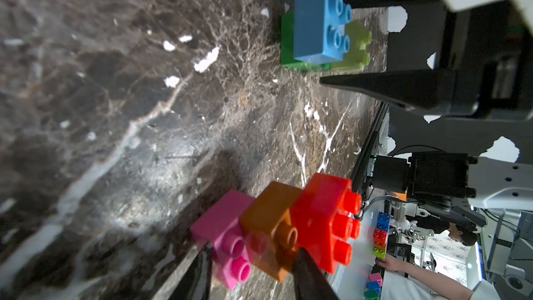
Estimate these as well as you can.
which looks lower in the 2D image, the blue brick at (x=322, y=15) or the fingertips In the 2D image, the fingertips appear lower than the blue brick at (x=322, y=15).
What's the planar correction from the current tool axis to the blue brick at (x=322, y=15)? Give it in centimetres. It's 4.0 centimetres to the right and 9.6 centimetres up.
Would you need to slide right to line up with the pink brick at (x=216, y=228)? no
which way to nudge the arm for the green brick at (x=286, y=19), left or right I'm going with right.
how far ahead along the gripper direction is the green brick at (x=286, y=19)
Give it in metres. The green brick at (x=286, y=19): 0.099 metres.
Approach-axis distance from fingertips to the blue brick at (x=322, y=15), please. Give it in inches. 2.5 inches in the pointing direction.
